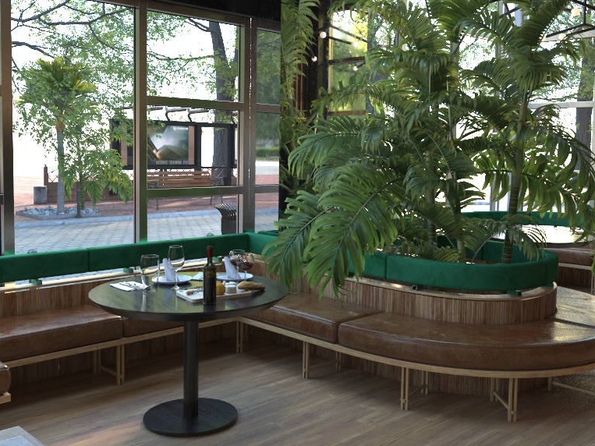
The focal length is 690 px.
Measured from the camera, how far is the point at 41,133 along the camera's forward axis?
4.75m

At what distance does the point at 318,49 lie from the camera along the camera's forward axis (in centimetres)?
578

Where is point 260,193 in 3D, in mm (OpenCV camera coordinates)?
(-304, -245, 5799)

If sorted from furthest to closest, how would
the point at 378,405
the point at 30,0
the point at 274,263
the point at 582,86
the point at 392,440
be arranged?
the point at 582,86 → the point at 274,263 → the point at 30,0 → the point at 378,405 → the point at 392,440

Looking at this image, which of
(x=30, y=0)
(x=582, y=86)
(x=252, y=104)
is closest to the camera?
(x=30, y=0)

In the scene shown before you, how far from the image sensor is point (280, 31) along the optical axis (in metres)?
5.49

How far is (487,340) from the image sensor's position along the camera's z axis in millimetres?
3974

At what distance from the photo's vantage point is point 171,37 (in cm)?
533

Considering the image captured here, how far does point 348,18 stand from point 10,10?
108 inches

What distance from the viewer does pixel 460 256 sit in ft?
16.4

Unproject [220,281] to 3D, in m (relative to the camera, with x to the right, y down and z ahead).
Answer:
(-0.45, 0.34, 4.10)

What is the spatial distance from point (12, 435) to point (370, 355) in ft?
10.2

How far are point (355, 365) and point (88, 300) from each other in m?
1.91

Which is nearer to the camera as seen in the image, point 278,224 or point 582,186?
point 582,186

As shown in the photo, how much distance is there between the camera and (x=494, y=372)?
12.8 ft

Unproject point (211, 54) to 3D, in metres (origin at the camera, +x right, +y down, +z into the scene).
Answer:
(-0.69, -1.36, 5.60)

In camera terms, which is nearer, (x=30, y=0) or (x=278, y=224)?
(x=30, y=0)

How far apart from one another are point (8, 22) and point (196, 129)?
1.59 meters

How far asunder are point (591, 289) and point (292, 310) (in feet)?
14.0

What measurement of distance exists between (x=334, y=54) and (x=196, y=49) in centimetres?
119

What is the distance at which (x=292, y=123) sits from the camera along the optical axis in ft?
18.6

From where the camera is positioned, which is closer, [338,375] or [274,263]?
[338,375]

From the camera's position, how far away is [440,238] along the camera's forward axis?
5.78 meters
